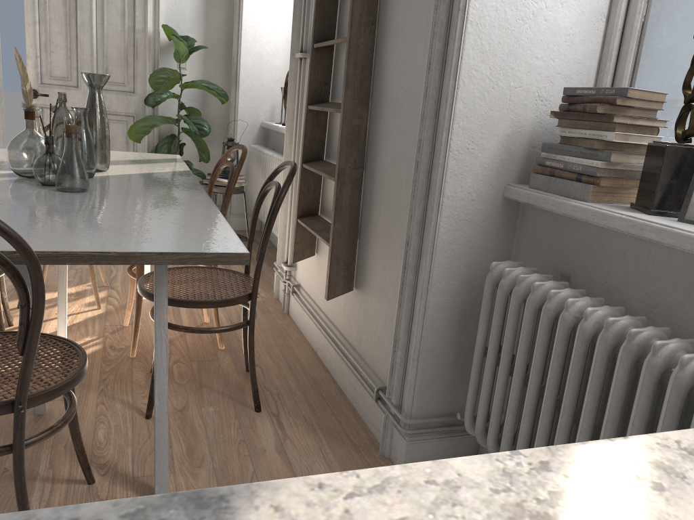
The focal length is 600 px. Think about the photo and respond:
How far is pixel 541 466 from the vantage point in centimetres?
33

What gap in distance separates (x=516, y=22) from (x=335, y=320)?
1.43m

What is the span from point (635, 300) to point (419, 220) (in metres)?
0.65

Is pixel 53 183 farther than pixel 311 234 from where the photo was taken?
No

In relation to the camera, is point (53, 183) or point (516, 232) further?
point (53, 183)

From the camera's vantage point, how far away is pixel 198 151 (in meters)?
5.07

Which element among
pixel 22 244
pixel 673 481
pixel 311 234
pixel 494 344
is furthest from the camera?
pixel 311 234

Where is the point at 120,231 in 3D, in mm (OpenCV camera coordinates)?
(-561, -84, 1487)

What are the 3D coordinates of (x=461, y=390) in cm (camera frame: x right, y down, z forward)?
(37, 41, 194)

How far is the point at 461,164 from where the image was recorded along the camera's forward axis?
1.72 meters

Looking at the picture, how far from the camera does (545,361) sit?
1.46 metres

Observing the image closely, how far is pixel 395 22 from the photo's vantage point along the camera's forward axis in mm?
2037

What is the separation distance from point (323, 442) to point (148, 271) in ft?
5.29

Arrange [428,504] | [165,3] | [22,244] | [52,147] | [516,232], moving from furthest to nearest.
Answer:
1. [165,3]
2. [52,147]
3. [516,232]
4. [22,244]
5. [428,504]

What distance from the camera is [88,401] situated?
220 cm

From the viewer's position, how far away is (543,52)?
1.71 meters

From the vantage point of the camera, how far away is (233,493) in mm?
283

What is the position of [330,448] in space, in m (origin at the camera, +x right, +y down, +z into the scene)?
(-0.06, 0.63, 2.05)

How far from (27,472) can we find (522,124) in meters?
1.78

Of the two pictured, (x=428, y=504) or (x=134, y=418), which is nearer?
(x=428, y=504)

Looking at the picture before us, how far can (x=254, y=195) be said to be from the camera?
4.79 meters

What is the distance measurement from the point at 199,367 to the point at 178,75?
3065 mm

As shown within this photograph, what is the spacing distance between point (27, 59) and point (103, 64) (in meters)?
0.65
